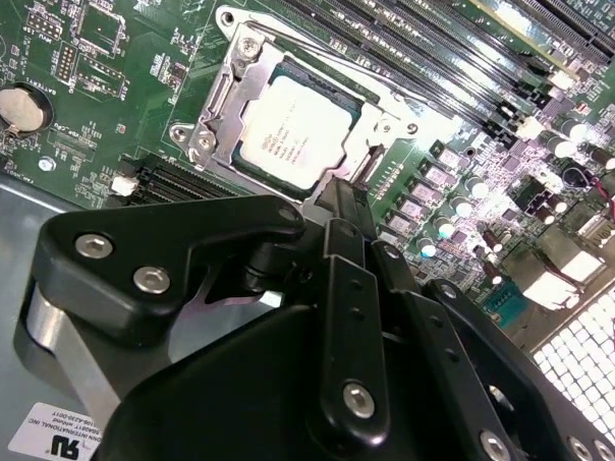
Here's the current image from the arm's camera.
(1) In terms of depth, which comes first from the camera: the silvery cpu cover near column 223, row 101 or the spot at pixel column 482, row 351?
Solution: spot at pixel column 482, row 351
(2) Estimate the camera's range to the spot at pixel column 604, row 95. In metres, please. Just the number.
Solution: 0.180
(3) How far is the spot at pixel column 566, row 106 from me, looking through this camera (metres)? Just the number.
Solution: 0.182
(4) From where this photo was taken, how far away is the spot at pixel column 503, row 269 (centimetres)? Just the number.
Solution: 22.8
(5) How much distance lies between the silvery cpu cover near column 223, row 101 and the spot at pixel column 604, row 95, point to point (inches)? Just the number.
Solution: 6.8
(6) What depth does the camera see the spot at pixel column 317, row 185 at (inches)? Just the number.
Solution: 7.8
